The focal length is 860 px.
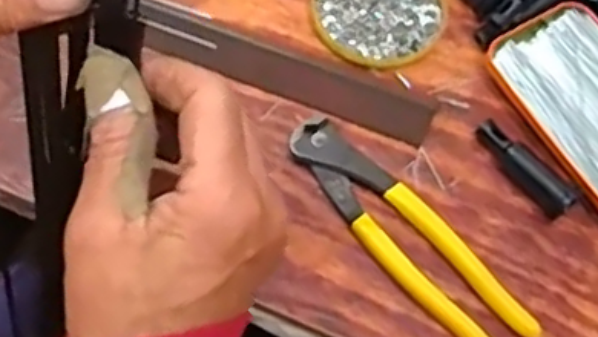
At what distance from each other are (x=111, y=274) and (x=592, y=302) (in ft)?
0.99

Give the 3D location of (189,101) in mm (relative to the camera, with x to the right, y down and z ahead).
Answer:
(-38, -23, 297)

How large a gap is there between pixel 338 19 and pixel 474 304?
0.624 ft

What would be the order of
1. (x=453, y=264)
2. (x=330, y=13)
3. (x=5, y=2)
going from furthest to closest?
(x=330, y=13) > (x=453, y=264) > (x=5, y=2)

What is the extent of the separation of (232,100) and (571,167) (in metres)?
0.28

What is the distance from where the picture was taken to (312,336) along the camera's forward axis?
481 mm

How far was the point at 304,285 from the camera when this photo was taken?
472 mm

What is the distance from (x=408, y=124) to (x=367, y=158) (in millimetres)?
41

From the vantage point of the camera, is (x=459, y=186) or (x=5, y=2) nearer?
(x=5, y=2)

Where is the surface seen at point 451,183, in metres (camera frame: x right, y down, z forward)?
(0.088, 0.008, 0.504)

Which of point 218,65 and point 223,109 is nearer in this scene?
point 223,109

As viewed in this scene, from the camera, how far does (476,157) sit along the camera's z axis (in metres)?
0.51

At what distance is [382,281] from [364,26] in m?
0.16

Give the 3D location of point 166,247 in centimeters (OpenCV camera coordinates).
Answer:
(-4.4, 2.6, 28.5)

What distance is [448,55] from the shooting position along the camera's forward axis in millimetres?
538

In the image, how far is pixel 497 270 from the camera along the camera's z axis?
0.49 m

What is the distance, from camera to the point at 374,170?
0.49 meters

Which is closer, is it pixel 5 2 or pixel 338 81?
pixel 5 2

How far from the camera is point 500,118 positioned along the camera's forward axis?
1.731 feet

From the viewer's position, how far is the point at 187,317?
0.938 ft

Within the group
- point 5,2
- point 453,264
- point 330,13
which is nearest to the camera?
point 5,2

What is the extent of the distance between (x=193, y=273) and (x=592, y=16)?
0.35 metres

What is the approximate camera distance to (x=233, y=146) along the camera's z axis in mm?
291
